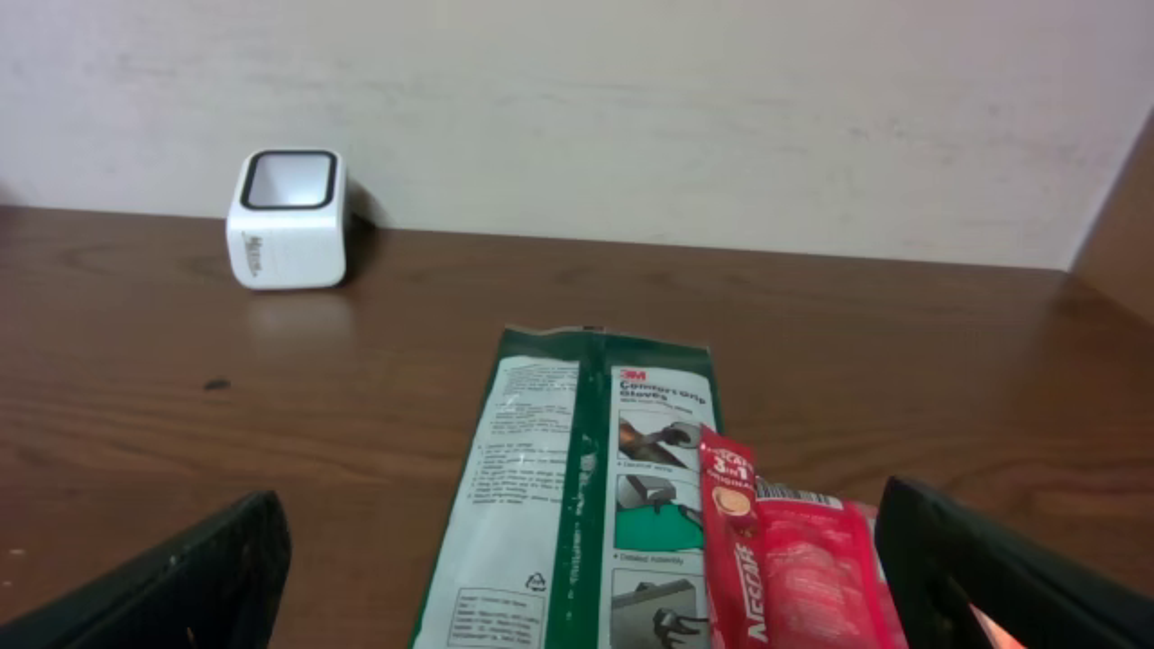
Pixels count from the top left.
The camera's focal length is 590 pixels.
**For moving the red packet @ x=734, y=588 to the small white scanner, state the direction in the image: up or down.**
Up

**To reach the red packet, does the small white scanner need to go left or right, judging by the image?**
Right

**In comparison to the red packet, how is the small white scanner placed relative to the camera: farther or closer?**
Farther

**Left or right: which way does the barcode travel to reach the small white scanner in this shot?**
Left

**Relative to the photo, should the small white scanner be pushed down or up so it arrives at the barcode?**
Down

